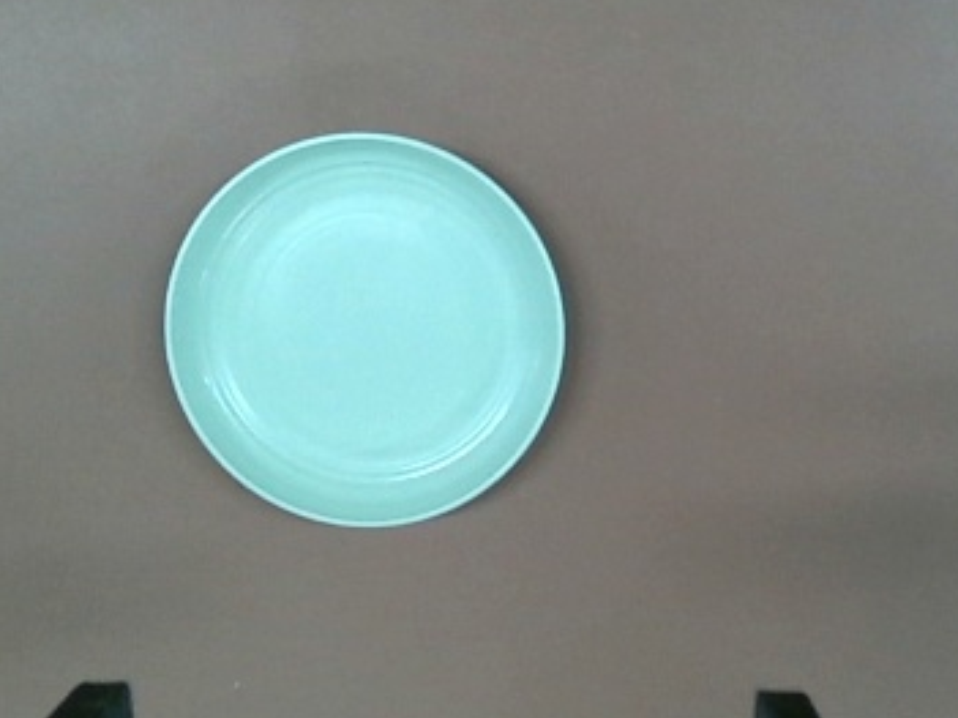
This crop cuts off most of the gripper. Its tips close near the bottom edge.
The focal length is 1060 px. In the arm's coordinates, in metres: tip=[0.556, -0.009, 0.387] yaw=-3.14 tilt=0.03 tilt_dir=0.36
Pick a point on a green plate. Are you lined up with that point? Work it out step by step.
Green plate: at (367, 304)
Going straight down, the gripper lands at: (513, 353)
Offset right in the image ≈ -0.074 m
Offset up in the image ≈ 0.025 m
Image right, in the arm's axes = (cos(yaw), sin(yaw)) = (cos(-3.14), sin(-3.14)) = (-1.000, -0.002)
Image up, in the arm's axes = (-sin(yaw), cos(yaw)) = (0.002, -1.000)
Move = offset right * image right + offset up * image up = -0.074 * (-1.000, -0.002) + 0.025 * (0.002, -1.000) = (0.074, -0.025) m
Goal = tip + move = (0.556, -0.009) + (0.074, -0.025) = (0.630, -0.034) m
Distance to move = sqrt(0.074^2 + (-0.025)^2) = 0.078 m
Lined up (within 0.02 m)? 0.078 >= 0.02, so no
